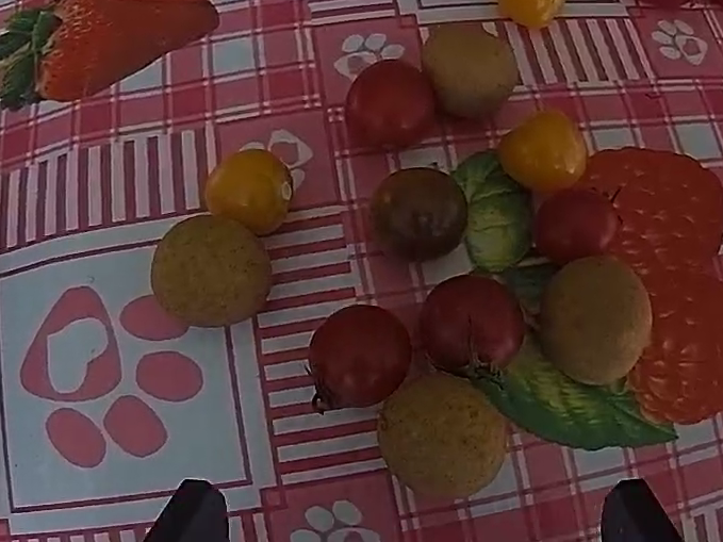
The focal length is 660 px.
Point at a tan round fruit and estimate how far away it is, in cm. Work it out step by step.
Pixel: (210, 275)
Edges: (210, 215), (210, 326)
Size in the image = 326 - 215 = 111 px
Real size: about 2.6 cm
Depth = focal length * real size / size in the image = 660 * 2.6 / 111 = 15.5 cm
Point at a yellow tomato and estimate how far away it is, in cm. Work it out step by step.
Pixel: (246, 187)
Edges: (235, 221), (267, 151)
Size in the image = sqrt((267 - 235)^2 + (221 - 151)^2) = 77 px
Real size: about 1.9 cm
Depth = focal length * real size / size in the image = 660 * 1.9 / 77 = 16.3 cm
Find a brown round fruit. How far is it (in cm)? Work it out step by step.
Pixel: (417, 212)
Edges: (371, 214), (466, 214)
Size in the image = 466 - 371 = 95 px
Real size: about 2.3 cm
Depth = focal length * real size / size in the image = 660 * 2.3 / 95 = 16.0 cm
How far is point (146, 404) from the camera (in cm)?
14.9
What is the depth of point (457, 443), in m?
0.145
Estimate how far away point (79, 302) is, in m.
0.153
